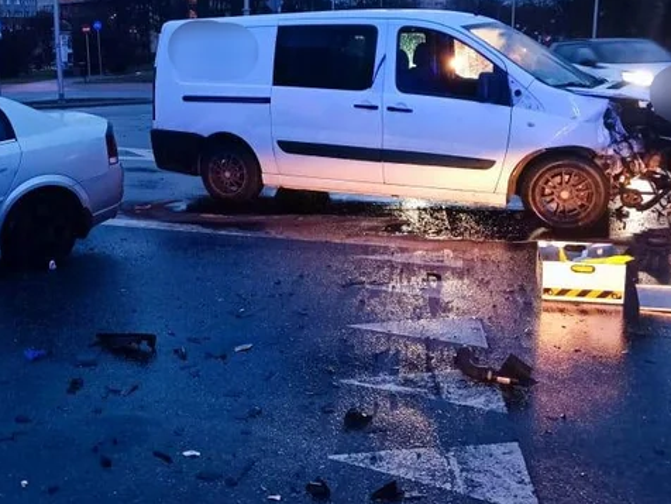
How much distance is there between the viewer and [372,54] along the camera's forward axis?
27.1ft

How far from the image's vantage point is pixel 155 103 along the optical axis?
940cm

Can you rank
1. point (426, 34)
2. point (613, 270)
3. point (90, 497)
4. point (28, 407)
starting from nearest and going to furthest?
point (90, 497) < point (28, 407) < point (613, 270) < point (426, 34)

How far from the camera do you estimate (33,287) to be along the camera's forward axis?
6.09m

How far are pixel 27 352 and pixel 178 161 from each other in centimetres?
479

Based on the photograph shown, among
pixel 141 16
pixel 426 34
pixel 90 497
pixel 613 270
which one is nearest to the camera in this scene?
pixel 90 497

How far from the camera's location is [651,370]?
4.98 m

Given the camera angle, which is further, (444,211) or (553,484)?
(444,211)

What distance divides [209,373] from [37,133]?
277 cm

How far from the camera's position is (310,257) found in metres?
7.19

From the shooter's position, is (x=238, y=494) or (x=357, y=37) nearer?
(x=238, y=494)

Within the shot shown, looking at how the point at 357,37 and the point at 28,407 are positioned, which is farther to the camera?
the point at 357,37

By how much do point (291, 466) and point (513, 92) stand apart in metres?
5.13

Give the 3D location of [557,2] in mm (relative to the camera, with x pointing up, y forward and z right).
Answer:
(19290, 69287, 16651)

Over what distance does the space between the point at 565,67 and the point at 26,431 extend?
21.5 ft

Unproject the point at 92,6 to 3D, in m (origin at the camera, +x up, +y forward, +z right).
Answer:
(18.71, 62.88, -18.52)

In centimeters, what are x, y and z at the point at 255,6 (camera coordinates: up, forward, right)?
(1629, 5644, -537)

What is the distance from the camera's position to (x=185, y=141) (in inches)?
363

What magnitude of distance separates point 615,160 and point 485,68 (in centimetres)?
137

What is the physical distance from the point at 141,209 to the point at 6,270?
8.98 feet

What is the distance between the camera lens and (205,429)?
13.2 ft

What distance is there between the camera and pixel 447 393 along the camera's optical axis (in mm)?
4569

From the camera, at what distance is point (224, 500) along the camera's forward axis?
343 centimetres
